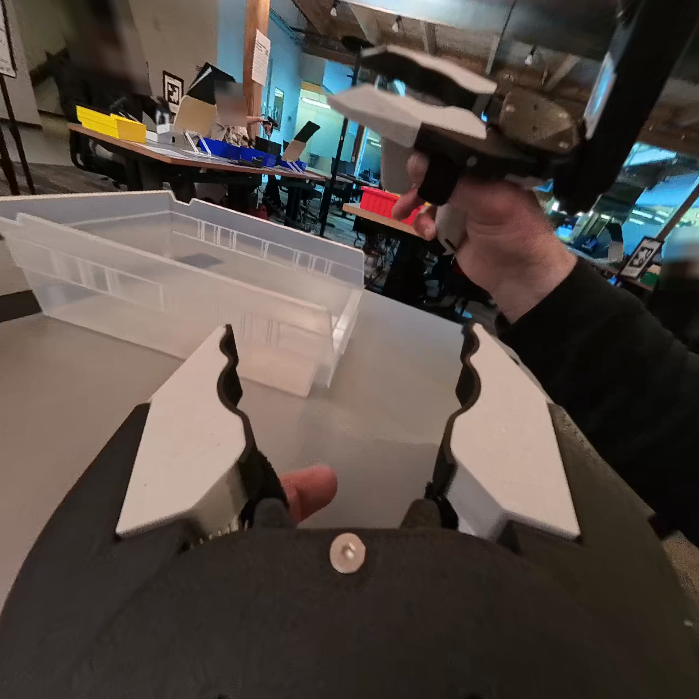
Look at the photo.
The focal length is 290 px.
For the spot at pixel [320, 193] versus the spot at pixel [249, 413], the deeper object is the spot at pixel [320, 193].
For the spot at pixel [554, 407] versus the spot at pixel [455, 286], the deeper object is the spot at pixel [455, 286].
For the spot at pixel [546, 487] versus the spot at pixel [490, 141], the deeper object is the spot at pixel [490, 141].
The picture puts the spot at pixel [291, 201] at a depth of 3867 mm.
